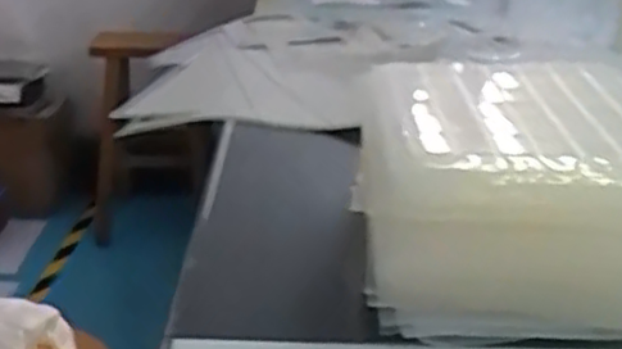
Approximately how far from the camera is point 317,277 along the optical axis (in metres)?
1.094

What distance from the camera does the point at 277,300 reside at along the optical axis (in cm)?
114.2

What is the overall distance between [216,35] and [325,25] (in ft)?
0.711

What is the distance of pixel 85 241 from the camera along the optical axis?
2.824 m

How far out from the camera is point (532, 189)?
61.4cm

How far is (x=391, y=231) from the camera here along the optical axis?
2.047ft

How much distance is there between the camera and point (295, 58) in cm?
160.2

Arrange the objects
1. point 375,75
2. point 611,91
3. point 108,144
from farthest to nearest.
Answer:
point 108,144 > point 375,75 > point 611,91

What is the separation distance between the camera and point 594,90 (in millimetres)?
788

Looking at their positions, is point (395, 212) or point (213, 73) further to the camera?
point (213, 73)

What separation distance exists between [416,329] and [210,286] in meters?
0.690

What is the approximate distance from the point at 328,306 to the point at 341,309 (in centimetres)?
2.3

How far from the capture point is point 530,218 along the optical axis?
24.09 inches

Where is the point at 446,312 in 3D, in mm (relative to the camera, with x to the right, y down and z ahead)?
(97, 98, 612)

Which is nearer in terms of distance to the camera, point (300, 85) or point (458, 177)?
point (458, 177)

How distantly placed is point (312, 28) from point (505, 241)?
119.3cm

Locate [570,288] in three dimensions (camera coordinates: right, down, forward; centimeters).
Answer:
(18.5, 8.1, 61.1)

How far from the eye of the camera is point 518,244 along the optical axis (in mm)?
611

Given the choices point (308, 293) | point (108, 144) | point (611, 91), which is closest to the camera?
point (611, 91)

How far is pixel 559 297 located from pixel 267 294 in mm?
616

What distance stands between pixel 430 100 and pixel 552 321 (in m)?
0.259

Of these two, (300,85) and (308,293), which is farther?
(300,85)

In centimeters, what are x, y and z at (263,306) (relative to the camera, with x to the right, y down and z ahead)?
(-6.4, 17.6, 116.3)
